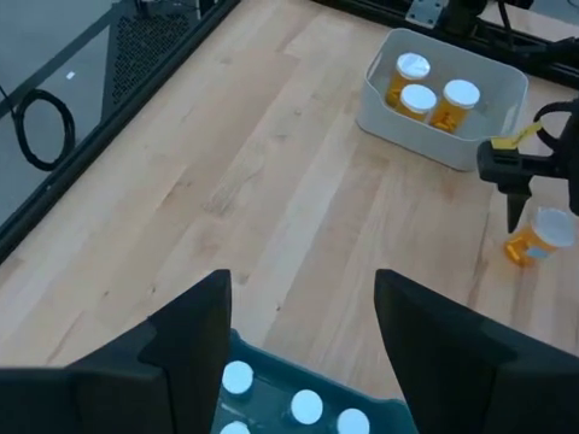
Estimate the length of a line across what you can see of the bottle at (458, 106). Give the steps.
True size ≈ 3.8 cm
Edges: (441, 100), (469, 111)
Apparent size = √((469 - 441)² + (111 - 100)²) = 30 px
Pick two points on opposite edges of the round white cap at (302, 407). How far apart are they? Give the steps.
True size ≈ 2.6 cm
Edges: (291, 407), (322, 407)
Apparent size = 322 - 291 = 31 px
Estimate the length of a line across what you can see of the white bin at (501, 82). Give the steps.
True size ≈ 15.6 cm
Edges: (421, 154), (459, 48)
Apparent size = √((459 - 421)² + (154 - 48)²) = 113 px
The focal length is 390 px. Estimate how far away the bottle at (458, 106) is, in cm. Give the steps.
Distance = focal length × true size / apparent size = 390 × 3.8 / 30 = 49.4 cm
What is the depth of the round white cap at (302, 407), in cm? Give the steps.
Distance = focal length × true size / apparent size = 390 × 2.6 / 31 = 32.7 cm
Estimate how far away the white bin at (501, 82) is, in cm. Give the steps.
Distance = focal length × true size / apparent size = 390 × 15.6 / 113 = 53.8 cm
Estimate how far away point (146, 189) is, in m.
0.488
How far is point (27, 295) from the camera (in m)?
0.415
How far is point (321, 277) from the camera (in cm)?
44.5
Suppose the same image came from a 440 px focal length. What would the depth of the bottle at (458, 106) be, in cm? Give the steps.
Distance = focal length × true size / apparent size = 440 × 3.8 / 30 = 55.7 cm
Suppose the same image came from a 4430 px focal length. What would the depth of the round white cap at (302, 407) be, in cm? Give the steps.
Distance = focal length × true size / apparent size = 4430 × 2.6 / 31 = 371.5 cm
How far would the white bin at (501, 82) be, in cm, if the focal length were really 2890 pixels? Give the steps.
Distance = focal length × true size / apparent size = 2890 × 15.6 / 113 = 399.0 cm
